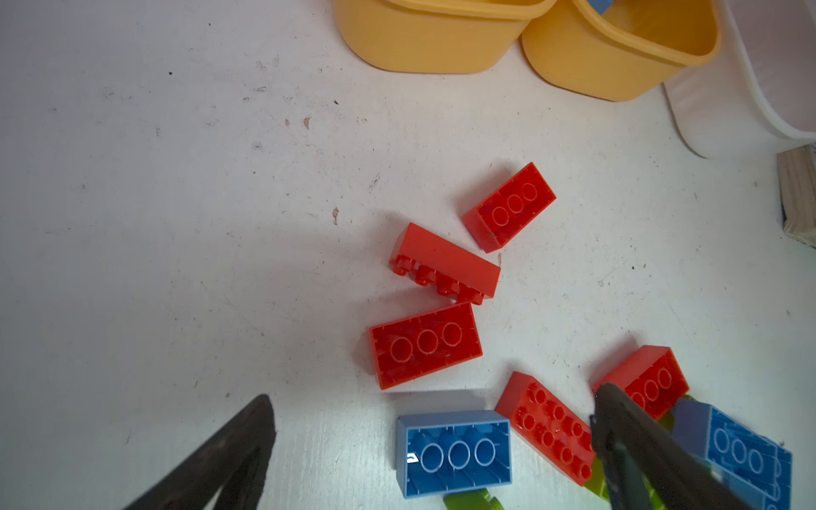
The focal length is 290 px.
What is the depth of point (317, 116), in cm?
19.8
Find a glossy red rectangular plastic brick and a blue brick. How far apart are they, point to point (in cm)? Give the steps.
Glossy red rectangular plastic brick: pixel (545, 422), depth ≈ 18.1 cm
Blue brick: pixel (451, 447), depth ≈ 15.8 cm
Difference in the image plane ≈ 6.2 cm
Depth difference = 18.1 - 15.8 = 2.3 cm
Total distance = √(difference in the image plane² + depth difference²) = √(6.2² + 2.3²) = 6.6 cm
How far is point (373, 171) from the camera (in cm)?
20.1
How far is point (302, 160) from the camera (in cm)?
18.9
